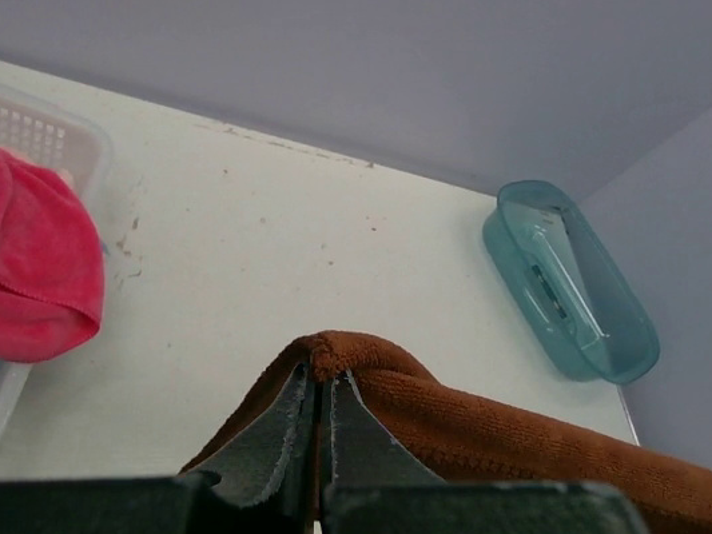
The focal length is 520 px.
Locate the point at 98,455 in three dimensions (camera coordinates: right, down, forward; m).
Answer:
(-0.242, 0.178, 0.480)

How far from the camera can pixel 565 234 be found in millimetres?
1025

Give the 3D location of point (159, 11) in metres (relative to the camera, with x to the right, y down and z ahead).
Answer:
(-0.227, -0.296, 0.603)

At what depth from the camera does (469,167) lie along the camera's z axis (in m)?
0.93

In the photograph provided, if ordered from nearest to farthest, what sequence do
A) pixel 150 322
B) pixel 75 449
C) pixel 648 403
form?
pixel 75 449, pixel 150 322, pixel 648 403

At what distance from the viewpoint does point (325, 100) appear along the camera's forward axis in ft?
2.48

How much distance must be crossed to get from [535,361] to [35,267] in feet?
2.27

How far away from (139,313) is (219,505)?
571 mm

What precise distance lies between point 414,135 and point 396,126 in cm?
4.1

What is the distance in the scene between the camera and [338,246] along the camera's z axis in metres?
0.74

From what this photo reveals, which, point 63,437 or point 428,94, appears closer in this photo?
point 63,437

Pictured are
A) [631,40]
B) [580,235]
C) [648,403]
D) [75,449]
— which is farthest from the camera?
[580,235]

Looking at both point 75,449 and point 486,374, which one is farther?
point 486,374

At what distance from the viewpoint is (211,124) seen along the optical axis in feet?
2.42

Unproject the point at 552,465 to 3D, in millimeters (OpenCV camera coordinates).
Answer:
(65, 66, 171)

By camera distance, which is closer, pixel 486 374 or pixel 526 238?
pixel 486 374

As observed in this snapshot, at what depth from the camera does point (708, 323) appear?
2.713 feet

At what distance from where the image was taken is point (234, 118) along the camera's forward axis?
76.2cm

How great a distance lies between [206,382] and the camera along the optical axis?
22.11 inches

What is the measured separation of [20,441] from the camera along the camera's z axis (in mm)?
458

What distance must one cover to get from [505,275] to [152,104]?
1.906 feet

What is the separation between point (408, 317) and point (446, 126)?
316 mm

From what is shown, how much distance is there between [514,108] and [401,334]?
399 millimetres
